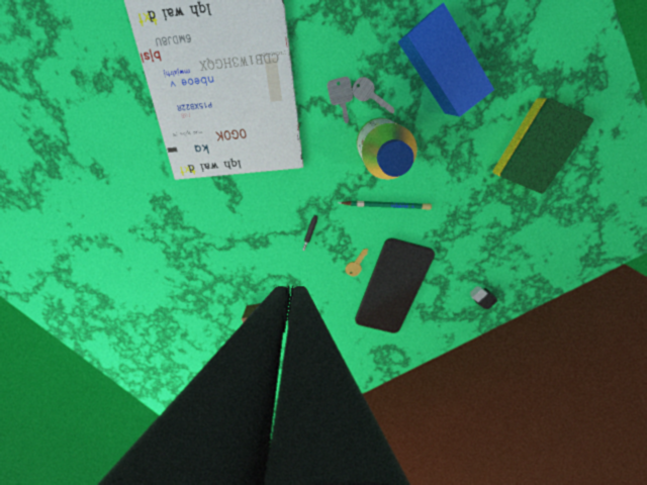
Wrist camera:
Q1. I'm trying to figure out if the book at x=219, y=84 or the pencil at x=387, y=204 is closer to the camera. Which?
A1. The book.

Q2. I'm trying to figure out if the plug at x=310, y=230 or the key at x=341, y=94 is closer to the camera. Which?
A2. The key.

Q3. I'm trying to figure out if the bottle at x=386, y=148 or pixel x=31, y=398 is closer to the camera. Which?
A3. The bottle at x=386, y=148.

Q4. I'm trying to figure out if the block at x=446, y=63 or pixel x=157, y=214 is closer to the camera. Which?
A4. The block at x=446, y=63.

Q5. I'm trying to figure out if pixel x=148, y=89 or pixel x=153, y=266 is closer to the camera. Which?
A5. Pixel x=148, y=89.

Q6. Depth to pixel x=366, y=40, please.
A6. ~34.5 cm.

